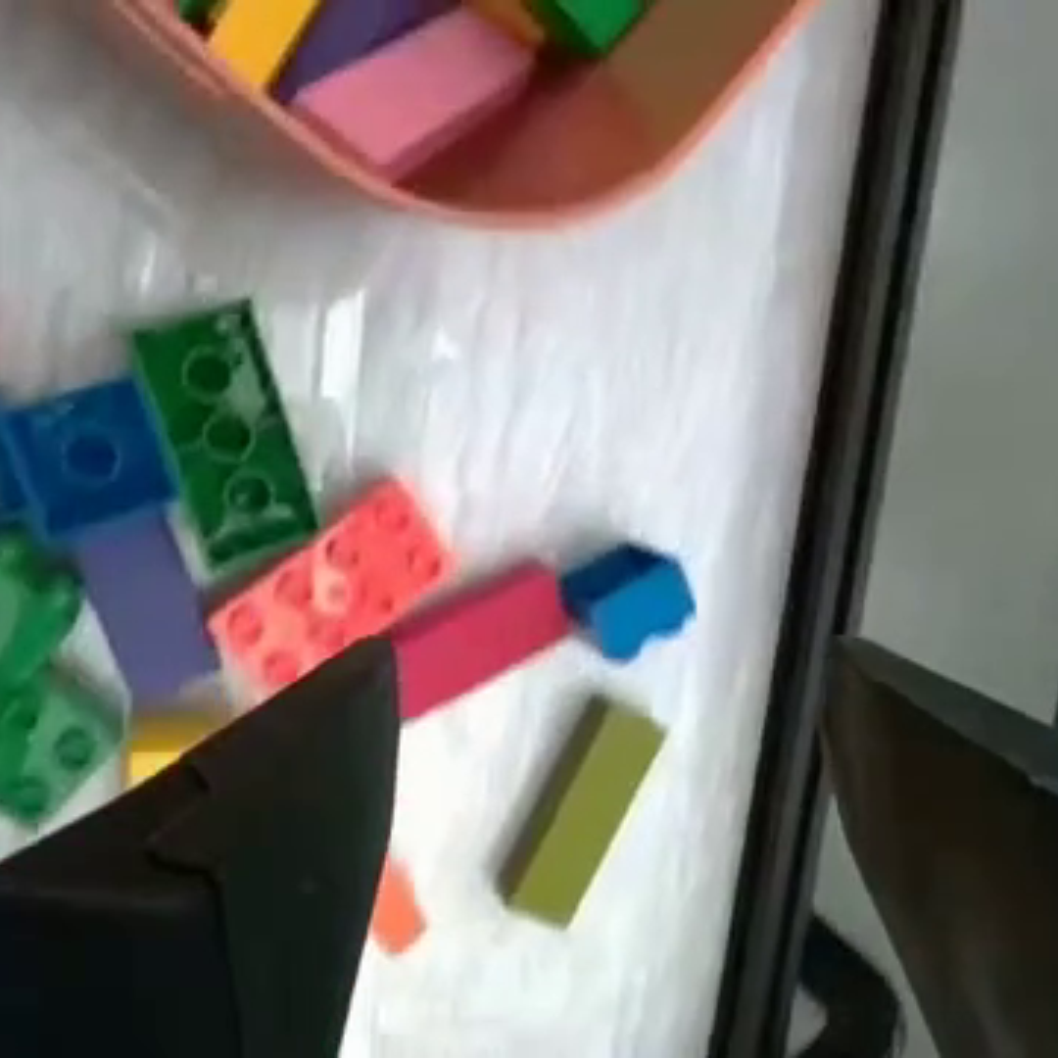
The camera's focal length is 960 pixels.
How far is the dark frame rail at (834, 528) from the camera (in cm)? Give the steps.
Actual span ~ 2.4 cm
Opposite edges: (797, 522), (869, 534)
Apparent span = sqrt((869 - 797)**2 + (534 - 522)**2) = 73 px
Distance from the camera = focal length * actual span / apparent span = 960 * 2.4 / 73 = 31.6 cm
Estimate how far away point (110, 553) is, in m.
0.243
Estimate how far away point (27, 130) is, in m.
0.235
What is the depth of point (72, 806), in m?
0.259
